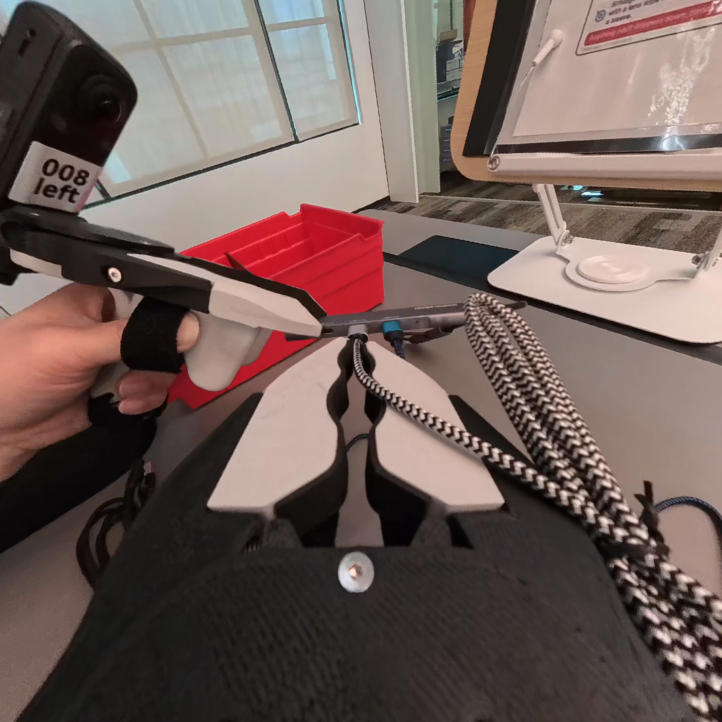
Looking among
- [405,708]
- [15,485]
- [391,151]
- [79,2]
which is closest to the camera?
[405,708]

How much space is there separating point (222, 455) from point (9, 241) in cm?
14.8

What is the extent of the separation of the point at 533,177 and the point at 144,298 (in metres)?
0.329

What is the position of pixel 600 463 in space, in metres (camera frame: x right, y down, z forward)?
(0.054, 0.023, 0.068)

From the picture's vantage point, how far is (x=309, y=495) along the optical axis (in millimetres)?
67

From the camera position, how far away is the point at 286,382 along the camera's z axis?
0.331ft

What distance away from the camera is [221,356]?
6.20 inches

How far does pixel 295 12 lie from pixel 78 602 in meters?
3.547

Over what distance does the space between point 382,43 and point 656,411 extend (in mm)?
3585

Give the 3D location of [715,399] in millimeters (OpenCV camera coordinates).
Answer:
(259, 28, 221)

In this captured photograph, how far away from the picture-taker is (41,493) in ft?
0.866

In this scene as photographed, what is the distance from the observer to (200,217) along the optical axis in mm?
2407

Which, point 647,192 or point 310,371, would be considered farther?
point 647,192

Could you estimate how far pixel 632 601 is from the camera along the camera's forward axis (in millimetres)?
53

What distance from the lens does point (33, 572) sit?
0.228 metres

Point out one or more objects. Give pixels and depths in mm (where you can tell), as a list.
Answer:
- silver plug (356, 329): 157 mm
- red bin (312, 258): 307 mm
- hub (414, 314): 170 mm
- black-and-white braided cable (410, 410)

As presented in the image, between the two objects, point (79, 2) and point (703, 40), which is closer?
point (703, 40)

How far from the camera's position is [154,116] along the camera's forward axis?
2.082 m
